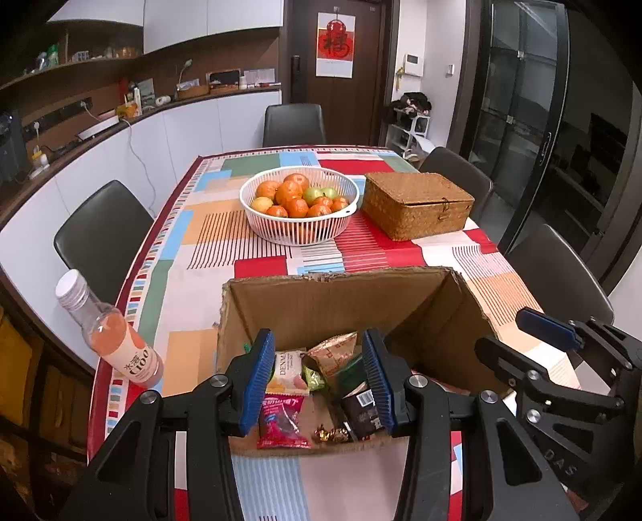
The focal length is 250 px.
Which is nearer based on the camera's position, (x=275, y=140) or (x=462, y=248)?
(x=462, y=248)

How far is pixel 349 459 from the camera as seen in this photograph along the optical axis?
0.225 meters

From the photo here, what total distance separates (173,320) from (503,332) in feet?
1.875

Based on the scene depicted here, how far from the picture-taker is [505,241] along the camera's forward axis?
1.273 m

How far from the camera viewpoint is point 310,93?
1.785 m

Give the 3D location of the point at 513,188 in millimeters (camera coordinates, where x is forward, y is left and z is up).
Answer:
(1147, -1253, 538)

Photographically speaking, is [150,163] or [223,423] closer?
[223,423]

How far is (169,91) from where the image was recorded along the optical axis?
1.324 meters

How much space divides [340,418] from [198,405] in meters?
0.239

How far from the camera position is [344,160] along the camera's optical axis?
2.806ft

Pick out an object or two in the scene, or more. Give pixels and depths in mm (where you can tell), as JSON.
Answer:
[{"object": "red packet", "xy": [283, 424], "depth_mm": 222}, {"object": "white packet", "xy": [287, 370], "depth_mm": 263}, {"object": "lidded wicker box", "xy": [417, 204], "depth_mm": 455}, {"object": "dark bar", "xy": [361, 413]}, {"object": "open cardboard box", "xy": [321, 305], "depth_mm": 248}]

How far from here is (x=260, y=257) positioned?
0.459 metres

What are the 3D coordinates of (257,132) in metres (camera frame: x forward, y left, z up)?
(1.574, 0.448, 1.037)

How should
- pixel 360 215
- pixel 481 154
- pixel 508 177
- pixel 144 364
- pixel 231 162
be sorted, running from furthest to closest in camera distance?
pixel 481 154 → pixel 508 177 → pixel 231 162 → pixel 360 215 → pixel 144 364

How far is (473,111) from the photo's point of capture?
124.2 cm

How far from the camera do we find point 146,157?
1135mm

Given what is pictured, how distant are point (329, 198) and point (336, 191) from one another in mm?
96

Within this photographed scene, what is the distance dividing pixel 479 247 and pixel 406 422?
59.0 cm
